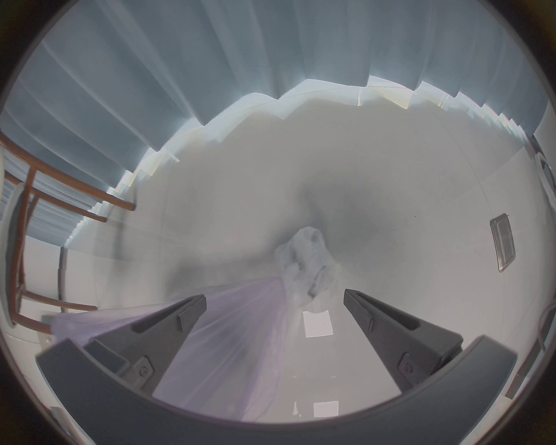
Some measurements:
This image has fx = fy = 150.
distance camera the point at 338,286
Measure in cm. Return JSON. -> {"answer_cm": 20.4}
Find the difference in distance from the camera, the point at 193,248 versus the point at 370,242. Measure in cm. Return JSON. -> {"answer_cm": 7.9}
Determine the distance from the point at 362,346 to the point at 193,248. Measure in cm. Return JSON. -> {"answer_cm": 35.4}
